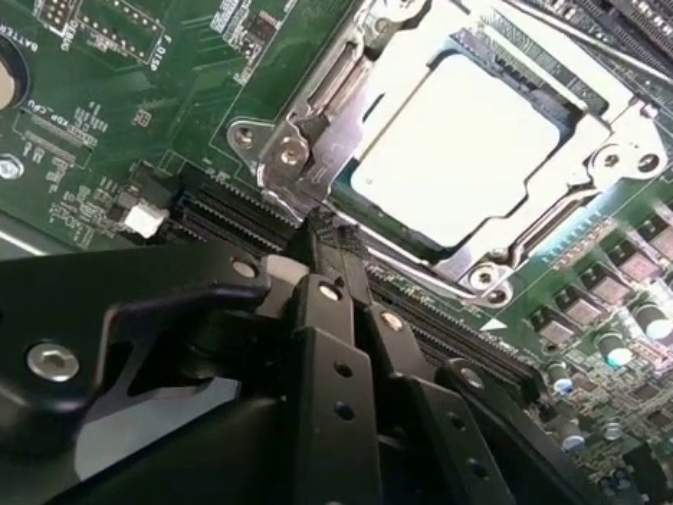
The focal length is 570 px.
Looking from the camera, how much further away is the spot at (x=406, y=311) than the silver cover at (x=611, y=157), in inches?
1.1
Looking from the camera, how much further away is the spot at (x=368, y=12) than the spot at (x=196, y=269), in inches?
1.3
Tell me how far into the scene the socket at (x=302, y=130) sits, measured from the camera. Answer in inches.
5.9
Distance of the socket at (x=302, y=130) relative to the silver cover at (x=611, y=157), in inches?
3.2
